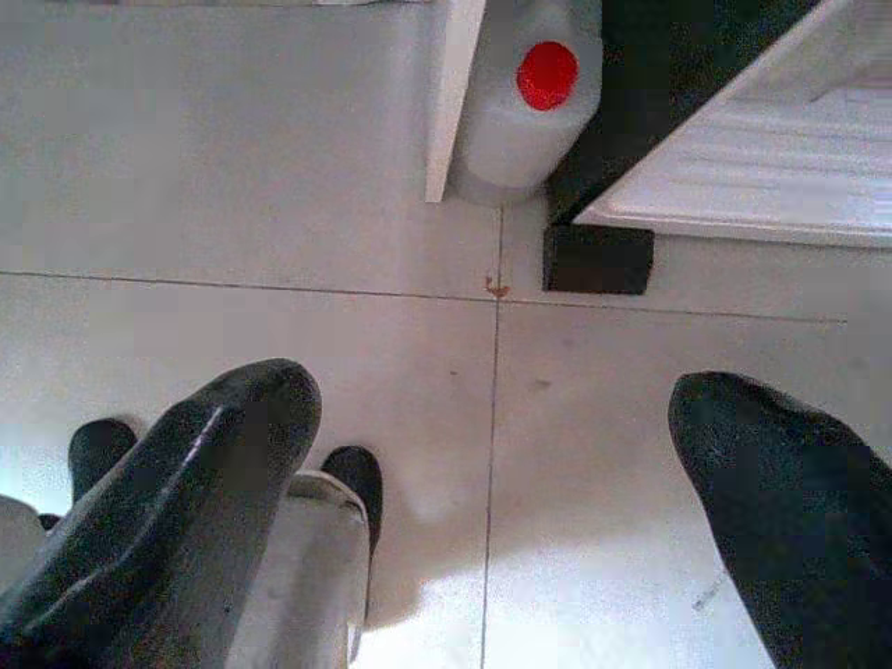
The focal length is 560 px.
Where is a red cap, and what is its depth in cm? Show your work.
Pixel: (530, 98)
Opposite edges: (521, 63), (573, 89)
Apparent size = √((573 - 521)² + (89 - 63)²) = 58 px
Real size ≈ 4.3 cm
Distance from the camera = focal length × real size / apparent size = 560 × 4.3 / 58 = 41.5 cm
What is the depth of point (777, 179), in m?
0.555
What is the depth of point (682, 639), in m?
0.620
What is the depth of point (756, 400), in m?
0.082
